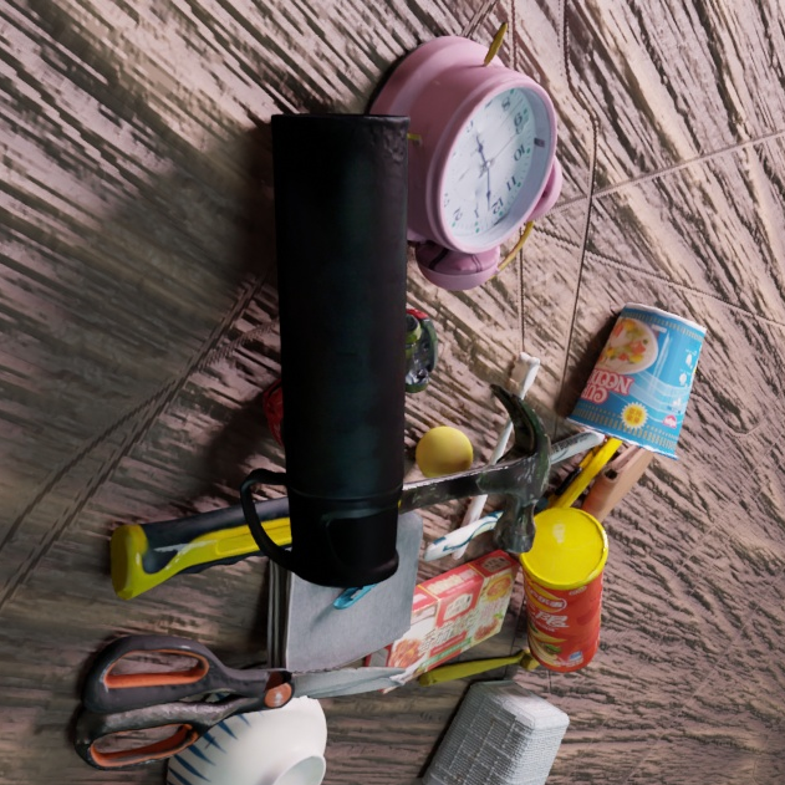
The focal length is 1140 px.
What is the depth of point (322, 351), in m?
0.562
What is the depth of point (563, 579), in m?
0.962
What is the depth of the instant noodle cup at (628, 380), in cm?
93.9
